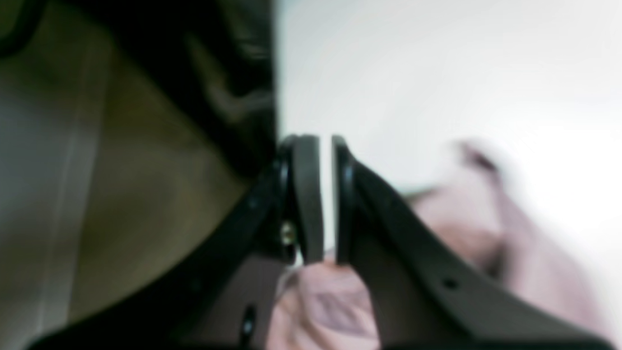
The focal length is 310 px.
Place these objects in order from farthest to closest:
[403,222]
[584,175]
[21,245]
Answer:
[21,245], [584,175], [403,222]

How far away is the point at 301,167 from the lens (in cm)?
9.5

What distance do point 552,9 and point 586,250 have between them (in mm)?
170

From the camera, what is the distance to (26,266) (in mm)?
1063

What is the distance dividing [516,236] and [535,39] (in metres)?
0.14

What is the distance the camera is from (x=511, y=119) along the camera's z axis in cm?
20.3

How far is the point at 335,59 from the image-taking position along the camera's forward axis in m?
0.25

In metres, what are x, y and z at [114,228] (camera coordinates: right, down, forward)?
(-0.733, 0.198, 1.172)

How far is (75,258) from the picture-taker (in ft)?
3.88

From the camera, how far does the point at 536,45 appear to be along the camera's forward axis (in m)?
0.21

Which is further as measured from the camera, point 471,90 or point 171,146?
point 171,146

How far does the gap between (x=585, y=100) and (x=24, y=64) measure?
1.62 metres

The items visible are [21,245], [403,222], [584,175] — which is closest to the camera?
[403,222]

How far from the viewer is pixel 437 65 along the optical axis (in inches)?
8.92

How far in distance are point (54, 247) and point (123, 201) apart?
0.898 feet

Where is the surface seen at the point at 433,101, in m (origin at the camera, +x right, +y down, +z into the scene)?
(0.090, -0.053, 0.221)

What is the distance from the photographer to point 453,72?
22.2 centimetres

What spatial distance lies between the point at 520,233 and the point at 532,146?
0.191ft

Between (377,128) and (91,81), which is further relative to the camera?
(91,81)

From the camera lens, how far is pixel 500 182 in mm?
196

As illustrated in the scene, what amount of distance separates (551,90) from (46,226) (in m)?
1.48

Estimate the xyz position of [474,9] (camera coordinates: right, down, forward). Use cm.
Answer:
(12.6, -12.7, 23.0)

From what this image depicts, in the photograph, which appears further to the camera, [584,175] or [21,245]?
[21,245]
